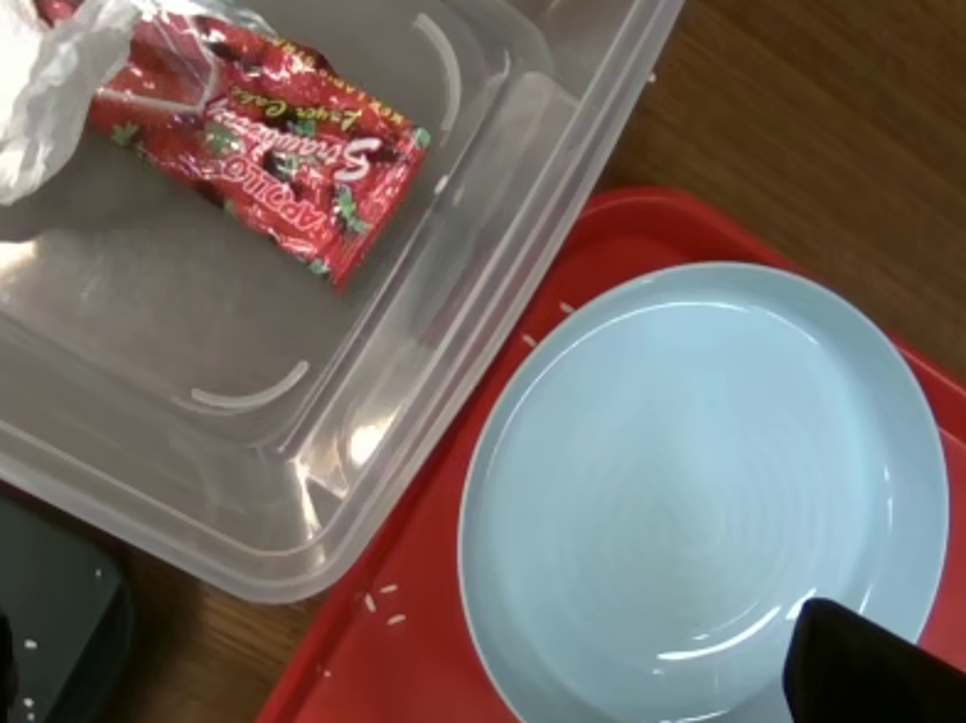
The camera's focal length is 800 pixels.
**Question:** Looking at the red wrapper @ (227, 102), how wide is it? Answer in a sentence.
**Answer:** The real width of the red wrapper @ (227, 102) is roughly 0.052 meters.

